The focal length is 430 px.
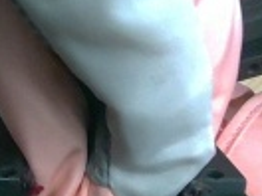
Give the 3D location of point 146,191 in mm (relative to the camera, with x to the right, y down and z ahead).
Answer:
(3, 17, 81)

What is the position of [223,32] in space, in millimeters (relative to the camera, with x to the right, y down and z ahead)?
(16, -11, 80)

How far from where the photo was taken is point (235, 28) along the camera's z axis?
84 millimetres

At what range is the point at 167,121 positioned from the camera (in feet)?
0.24

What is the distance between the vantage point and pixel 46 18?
63 mm

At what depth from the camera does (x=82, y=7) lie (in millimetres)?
61

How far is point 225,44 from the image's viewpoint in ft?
0.27

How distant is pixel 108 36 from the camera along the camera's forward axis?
0.06 m

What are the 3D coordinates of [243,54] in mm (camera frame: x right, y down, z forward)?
(28, -11, 120)

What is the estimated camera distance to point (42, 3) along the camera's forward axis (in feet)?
0.20

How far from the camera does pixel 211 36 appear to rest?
3.09 inches

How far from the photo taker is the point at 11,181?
7.5 centimetres

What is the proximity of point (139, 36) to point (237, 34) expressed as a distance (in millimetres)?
28

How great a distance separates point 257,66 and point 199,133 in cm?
5.3
